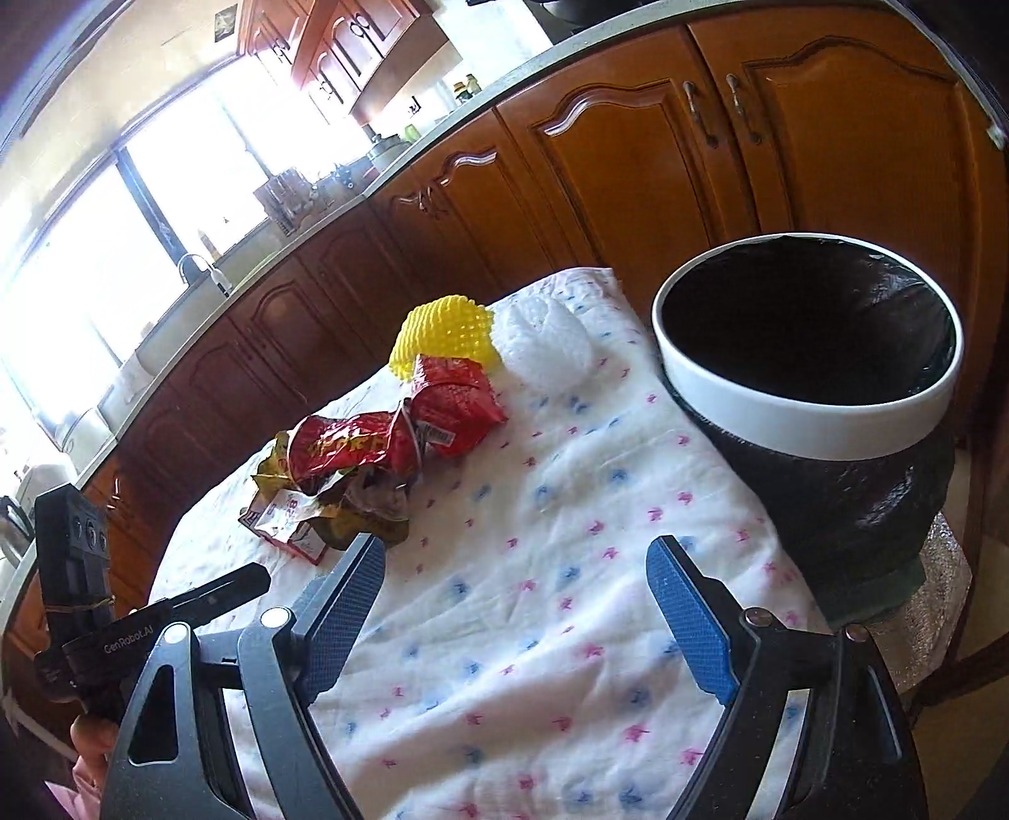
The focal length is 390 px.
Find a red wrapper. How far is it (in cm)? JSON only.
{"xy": [453, 408], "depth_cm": 25.1}
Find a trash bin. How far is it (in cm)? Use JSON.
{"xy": [835, 311], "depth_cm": 21.1}
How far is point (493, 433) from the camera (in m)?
0.263
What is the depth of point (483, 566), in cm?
19.2
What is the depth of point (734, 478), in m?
0.155
